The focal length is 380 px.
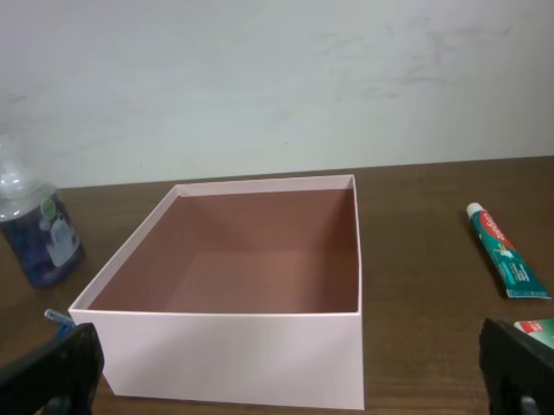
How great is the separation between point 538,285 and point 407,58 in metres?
0.349

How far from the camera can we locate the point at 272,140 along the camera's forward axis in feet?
2.024

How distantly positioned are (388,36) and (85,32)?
451mm

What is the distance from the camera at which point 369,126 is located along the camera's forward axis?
584 millimetres

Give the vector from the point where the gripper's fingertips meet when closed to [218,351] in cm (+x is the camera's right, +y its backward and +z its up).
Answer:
(-3.8, -14.6, -5.8)

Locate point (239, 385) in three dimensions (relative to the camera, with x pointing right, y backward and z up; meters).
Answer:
(-0.026, -0.257, -0.123)

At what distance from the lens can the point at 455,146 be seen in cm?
58.1

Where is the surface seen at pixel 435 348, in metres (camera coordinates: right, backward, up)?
(0.125, -0.292, -0.111)

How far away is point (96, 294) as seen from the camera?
269mm

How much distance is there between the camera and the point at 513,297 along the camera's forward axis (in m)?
0.326

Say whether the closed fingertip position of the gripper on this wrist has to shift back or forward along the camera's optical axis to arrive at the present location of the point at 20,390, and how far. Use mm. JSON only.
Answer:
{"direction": "back", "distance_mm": 27}

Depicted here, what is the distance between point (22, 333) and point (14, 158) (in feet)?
0.601

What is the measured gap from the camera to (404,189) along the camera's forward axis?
0.532 m

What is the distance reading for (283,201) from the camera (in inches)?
15.62

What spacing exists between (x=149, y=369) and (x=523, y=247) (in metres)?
0.375

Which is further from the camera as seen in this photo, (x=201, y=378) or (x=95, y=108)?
(x=95, y=108)

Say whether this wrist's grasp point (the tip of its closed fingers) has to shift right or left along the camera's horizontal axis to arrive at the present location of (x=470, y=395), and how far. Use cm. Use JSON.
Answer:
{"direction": "right", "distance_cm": 13.2}

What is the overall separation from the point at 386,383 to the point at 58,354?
0.250 metres

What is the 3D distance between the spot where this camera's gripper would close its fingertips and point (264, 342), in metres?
0.143

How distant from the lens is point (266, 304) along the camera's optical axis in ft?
1.192

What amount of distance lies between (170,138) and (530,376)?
631 millimetres

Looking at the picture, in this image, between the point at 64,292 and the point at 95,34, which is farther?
the point at 95,34

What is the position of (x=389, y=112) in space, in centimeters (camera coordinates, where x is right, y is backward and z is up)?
(17.2, -56.8, 14.5)

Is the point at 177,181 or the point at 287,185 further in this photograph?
the point at 177,181

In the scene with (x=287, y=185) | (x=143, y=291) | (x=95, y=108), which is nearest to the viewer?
(x=143, y=291)

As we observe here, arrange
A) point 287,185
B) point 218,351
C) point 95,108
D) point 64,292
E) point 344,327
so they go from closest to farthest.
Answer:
point 344,327 < point 218,351 < point 287,185 < point 64,292 < point 95,108

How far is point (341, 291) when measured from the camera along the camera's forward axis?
364 mm
